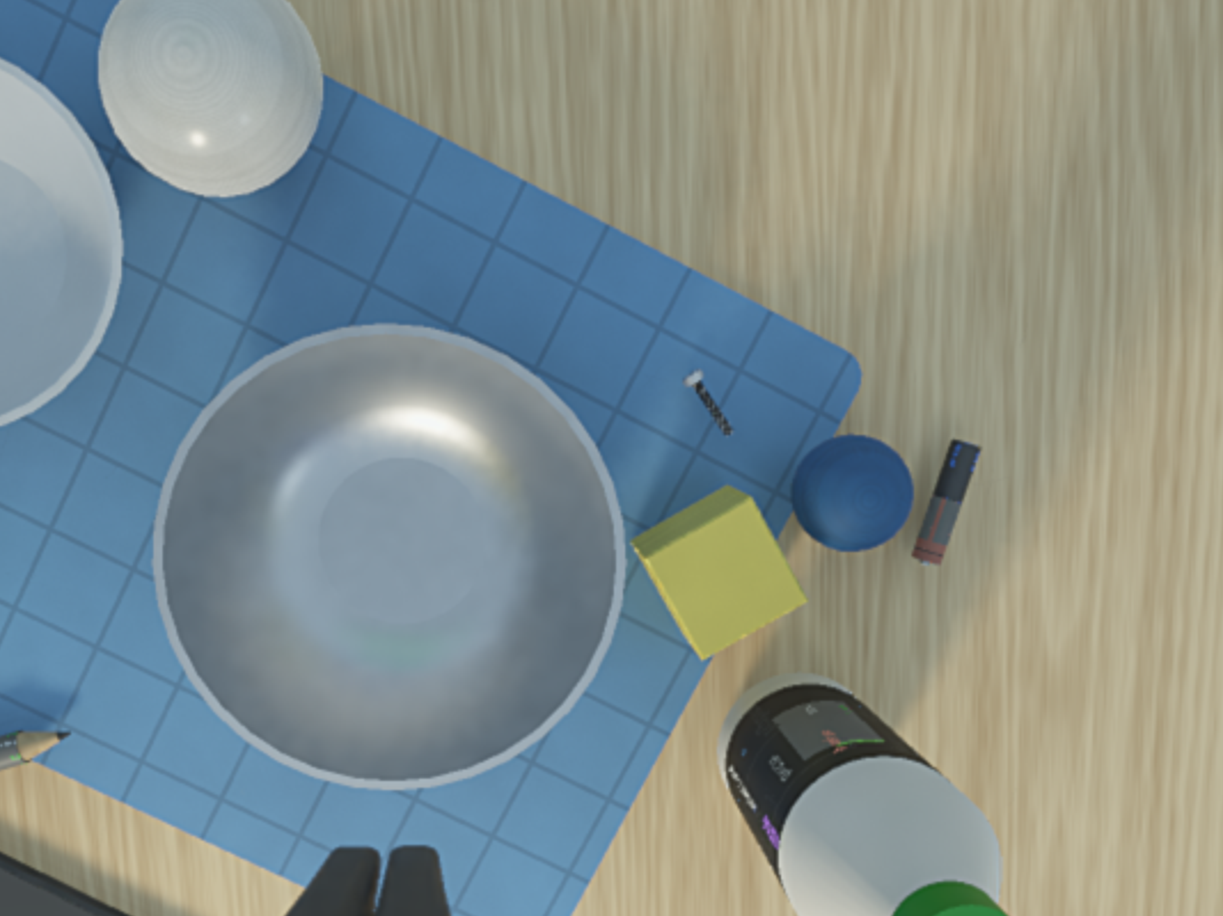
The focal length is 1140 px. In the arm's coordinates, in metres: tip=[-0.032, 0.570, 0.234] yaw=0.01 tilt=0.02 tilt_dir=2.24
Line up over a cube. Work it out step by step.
Cube: pixel (720, 571)
Spot straight below the gripper: (459, 535)
Offset right in the image ≈ 0.086 m
Offset up in the image ≈ -0.007 m
Image right, in the arm's axes = (cos(yaw), sin(yaw)) = (cos(0.01), sin(0.01)) = (1.000, 0.010)
Image up, in the arm's axes = (-sin(yaw), cos(yaw)) = (-0.010, 1.000)
Move = offset right × image right + offset up × image up = 0.086 × (1.000, 0.010) + (-0.007) × (-0.010, 1.000) = (0.086, -0.006) m
New position = tip + move = (-0.032, 0.570) + (0.086, -0.006) = (0.054, 0.564) m
Length of the move = √(0.086² + (-0.006)²) = 0.086 m
Already lined up (within 0.02 m)? 0.086 ≥ 0.02, so no
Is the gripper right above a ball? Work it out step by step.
Ball: pixel (853, 493)
Spot straight below the gripper: (459, 535)
Offset right in the image ≈ 0.128 m
Offset up in the image ≈ 0.019 m
Image right, in the arm's axes = (cos(yaw), sin(yaw)) = (cos(0.01), sin(0.01)) = (1.000, 0.010)
Image up, in the arm's axes = (-sin(yaw), cos(yaw)) = (-0.010, 1.000)
Move = offset right × image right + offset up × image up = 0.128 × (1.000, 0.010) + 0.019 × (-0.010, 1.000) = (0.128, 0.020) m
New position = tip + move = (-0.032, 0.570) + (0.128, 0.020) = (0.096, 0.590) m
Length of the move = √(0.128² + 0.020²) = 0.130 m
Lined up (within 0.02 m)? 0.130 ≥ 0.02, so no
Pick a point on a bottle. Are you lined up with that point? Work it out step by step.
Bottle: pixel (873, 846)
Spot straight below the gripper: (459, 535)
Offset right in the image ≈ 0.111 m
Offset up in the image ≈ -0.065 m
Image right, in the arm's axes = (cos(yaw), sin(yaw)) = (cos(0.01), sin(0.01)) = (1.000, 0.010)
Image up, in the arm's axes = (-sin(yaw), cos(yaw)) = (-0.010, 1.000)
Move = offset right × image right + offset up × image up = 0.111 × (1.000, 0.010) + (-0.065) × (-0.010, 1.000) = (0.112, -0.064) m
New position = tip + move = (-0.032, 0.570) + (0.112, -0.064) = (0.080, 0.506) m
Length of the move = √(0.112² + (-0.064)²) = 0.129 m
Lined up (within 0.02 m)? 0.129 ≥ 0.02, so no
